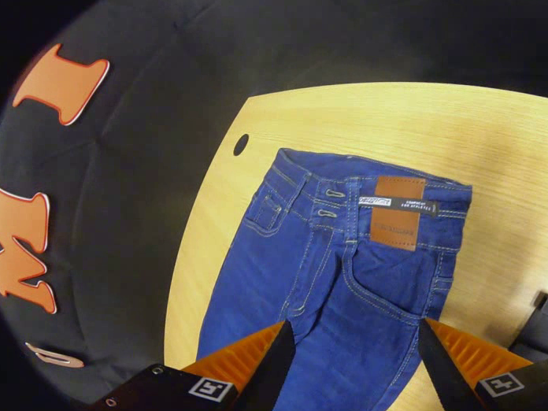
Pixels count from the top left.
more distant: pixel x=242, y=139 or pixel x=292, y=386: pixel x=242, y=139
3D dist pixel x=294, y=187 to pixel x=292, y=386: 0.283 metres
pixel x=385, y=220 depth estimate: 0.182 metres
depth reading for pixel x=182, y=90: 0.558 metres
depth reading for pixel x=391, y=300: 0.172 metres
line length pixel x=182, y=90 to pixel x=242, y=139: 0.231 metres
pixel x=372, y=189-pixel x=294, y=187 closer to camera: pixel x=372, y=189
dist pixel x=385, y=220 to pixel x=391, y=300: 0.074 metres
